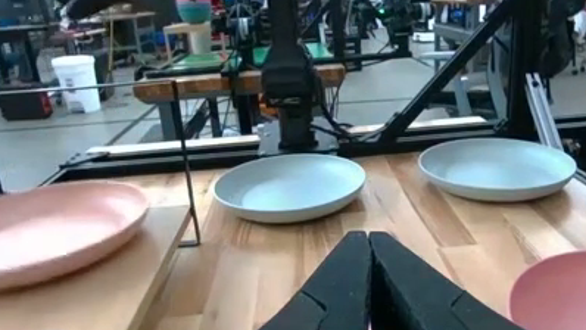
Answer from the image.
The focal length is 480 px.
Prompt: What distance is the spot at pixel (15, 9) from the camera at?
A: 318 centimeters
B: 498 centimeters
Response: B

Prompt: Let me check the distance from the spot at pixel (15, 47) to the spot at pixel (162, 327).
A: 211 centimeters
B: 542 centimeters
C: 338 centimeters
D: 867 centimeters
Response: B

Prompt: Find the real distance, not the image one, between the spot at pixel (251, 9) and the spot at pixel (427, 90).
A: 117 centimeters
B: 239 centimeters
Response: A

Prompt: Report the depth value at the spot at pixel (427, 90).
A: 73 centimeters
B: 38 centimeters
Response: A

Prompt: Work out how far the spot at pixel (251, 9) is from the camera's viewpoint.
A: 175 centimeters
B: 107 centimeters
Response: A

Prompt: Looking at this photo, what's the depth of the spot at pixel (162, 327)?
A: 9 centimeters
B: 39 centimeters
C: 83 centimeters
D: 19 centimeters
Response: B

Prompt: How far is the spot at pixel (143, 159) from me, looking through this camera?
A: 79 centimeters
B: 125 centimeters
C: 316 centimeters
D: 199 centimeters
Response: A

